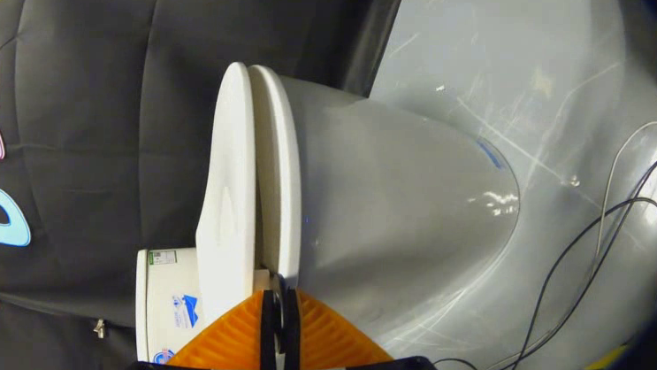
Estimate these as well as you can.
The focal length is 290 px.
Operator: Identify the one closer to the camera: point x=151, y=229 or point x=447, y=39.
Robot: Point x=447, y=39 sits closer.
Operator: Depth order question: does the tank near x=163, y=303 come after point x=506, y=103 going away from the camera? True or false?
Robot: True
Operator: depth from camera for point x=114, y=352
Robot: 33.9 inches, roughly.
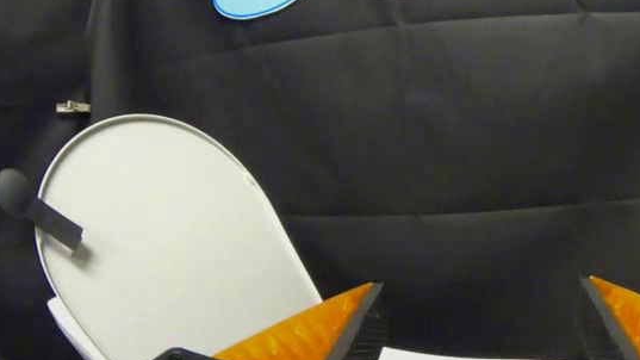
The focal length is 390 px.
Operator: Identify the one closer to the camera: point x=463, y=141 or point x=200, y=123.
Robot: Point x=463, y=141 sits closer.
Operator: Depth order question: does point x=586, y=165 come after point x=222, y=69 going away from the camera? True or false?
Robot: False
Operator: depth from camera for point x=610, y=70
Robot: 19.4 inches, roughly.
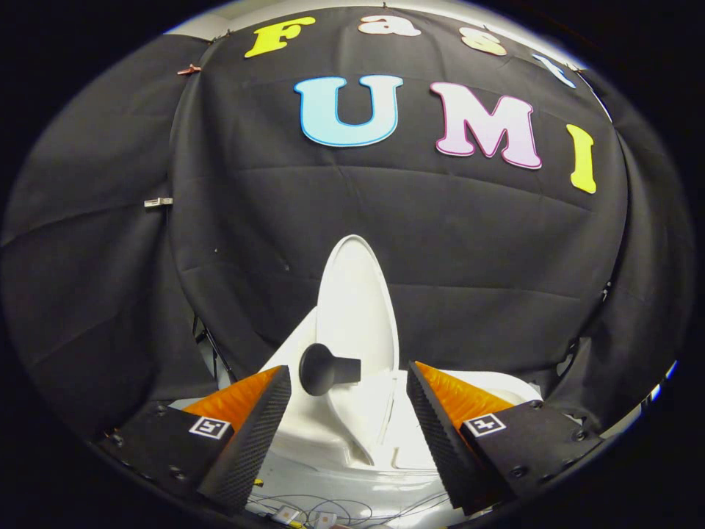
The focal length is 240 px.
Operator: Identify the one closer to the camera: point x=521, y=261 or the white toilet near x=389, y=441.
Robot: The white toilet near x=389, y=441 sits closer.
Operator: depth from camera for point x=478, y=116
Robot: 21.0 inches, roughly.
